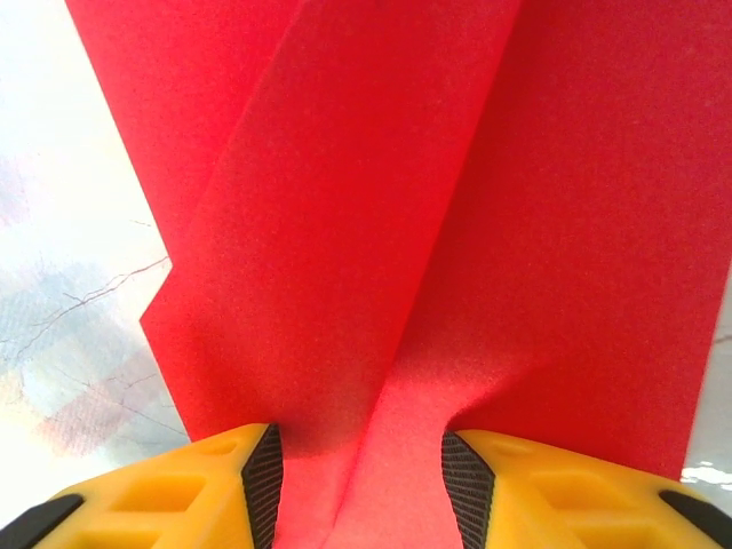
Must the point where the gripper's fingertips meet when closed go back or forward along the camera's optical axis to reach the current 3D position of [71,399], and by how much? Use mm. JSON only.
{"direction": "forward", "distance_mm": 70}

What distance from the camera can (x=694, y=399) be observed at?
64mm

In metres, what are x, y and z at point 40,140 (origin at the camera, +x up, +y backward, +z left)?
(0.031, -0.101, 0.072)

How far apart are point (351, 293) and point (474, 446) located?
1.34 inches

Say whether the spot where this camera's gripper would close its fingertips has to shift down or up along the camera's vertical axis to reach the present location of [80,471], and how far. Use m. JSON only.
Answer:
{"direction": "down", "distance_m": 0.050}

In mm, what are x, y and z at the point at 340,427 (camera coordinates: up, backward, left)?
(-31, -92, 4)

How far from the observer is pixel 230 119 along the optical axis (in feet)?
0.240

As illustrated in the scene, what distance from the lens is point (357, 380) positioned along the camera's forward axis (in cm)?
8.5

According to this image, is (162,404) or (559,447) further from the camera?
(162,404)

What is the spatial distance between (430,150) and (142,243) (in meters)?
0.073

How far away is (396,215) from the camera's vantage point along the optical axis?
66mm

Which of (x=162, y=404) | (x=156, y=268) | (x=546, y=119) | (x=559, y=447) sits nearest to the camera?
(x=546, y=119)

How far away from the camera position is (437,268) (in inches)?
2.78

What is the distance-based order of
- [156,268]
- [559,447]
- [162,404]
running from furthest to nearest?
1. [162,404]
2. [156,268]
3. [559,447]

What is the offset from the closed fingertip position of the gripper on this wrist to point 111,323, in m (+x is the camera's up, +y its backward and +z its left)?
(0.022, -0.032, 0.071)

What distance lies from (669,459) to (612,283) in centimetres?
3.2

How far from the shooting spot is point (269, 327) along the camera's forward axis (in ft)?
0.267

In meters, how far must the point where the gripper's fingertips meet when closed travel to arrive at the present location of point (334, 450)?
0.008

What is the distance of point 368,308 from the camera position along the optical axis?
0.076m

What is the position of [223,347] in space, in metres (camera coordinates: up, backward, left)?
(-0.014, -0.086, 0.026)

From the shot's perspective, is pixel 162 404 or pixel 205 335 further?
pixel 162 404

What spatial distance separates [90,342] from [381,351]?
0.335ft

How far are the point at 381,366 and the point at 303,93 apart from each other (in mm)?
48

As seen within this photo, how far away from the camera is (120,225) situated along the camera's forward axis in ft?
0.338

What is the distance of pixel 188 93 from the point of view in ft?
0.243

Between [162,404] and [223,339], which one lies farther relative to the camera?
[162,404]
